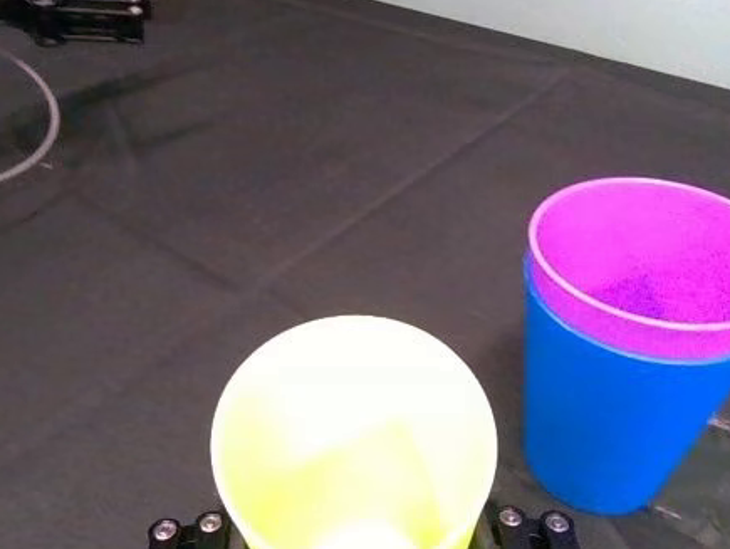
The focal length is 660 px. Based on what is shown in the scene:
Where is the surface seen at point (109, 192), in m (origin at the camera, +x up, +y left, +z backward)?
(0.048, 0.149, -0.374)

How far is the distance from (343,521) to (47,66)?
0.482 m

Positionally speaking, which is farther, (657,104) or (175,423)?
(657,104)

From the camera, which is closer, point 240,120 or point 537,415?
point 537,415

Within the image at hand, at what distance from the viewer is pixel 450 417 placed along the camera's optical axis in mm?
164

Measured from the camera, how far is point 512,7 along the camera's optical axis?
0.826 meters

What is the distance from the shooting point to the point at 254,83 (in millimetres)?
481

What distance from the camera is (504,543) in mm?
154

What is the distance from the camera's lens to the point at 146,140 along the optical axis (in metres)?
0.420

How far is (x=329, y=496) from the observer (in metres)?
0.183

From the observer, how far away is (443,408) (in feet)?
0.540

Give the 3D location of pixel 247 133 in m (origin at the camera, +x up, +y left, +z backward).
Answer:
(0.092, 0.076, -0.422)

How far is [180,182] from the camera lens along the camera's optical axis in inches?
15.00

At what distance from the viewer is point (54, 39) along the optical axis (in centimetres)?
31.7

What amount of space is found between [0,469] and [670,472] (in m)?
0.229

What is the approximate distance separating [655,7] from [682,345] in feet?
2.209

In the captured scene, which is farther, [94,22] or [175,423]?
[94,22]

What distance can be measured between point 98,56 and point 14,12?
0.236m

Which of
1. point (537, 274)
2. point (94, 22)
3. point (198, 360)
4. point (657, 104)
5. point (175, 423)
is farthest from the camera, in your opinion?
point (657, 104)

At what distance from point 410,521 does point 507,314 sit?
128 mm

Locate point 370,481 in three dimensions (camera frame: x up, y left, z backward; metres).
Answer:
(-0.057, -0.001, -0.183)

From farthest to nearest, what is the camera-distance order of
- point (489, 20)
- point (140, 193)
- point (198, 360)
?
point (489, 20)
point (140, 193)
point (198, 360)

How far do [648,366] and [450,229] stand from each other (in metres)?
0.186
